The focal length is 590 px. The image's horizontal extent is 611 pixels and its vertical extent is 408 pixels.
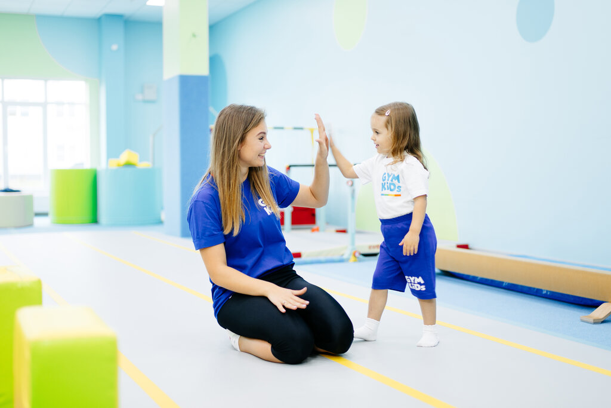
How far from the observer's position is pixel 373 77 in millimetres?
6574

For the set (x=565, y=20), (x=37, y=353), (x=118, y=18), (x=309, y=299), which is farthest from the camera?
(x=118, y=18)

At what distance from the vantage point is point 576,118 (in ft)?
14.2

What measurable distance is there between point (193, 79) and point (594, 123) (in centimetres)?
426

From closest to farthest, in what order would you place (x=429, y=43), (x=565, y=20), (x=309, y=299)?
(x=309, y=299) → (x=565, y=20) → (x=429, y=43)

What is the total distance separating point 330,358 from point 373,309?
36 cm

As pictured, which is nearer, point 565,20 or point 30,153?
point 565,20

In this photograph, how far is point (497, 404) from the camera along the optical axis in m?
1.93

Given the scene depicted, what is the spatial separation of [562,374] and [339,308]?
0.88m

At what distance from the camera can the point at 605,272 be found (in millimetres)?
3361

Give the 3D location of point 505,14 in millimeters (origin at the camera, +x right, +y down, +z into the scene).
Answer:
(1651, -1565, 4879)

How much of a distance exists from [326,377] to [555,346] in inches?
44.4

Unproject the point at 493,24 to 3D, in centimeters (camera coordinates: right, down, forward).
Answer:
(159, -151, 500)

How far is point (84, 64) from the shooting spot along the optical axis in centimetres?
1085

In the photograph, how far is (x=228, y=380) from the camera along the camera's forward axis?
2150mm

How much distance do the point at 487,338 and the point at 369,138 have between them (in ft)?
13.4

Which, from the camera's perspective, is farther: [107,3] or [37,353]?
[107,3]

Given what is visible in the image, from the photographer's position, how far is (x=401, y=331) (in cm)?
282

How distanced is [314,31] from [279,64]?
116 cm

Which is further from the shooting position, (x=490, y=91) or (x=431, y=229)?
(x=490, y=91)

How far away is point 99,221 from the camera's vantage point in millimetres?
8336

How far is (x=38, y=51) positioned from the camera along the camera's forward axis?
10.5 m

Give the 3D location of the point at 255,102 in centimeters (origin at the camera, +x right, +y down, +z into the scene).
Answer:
(-82, -167, 975)
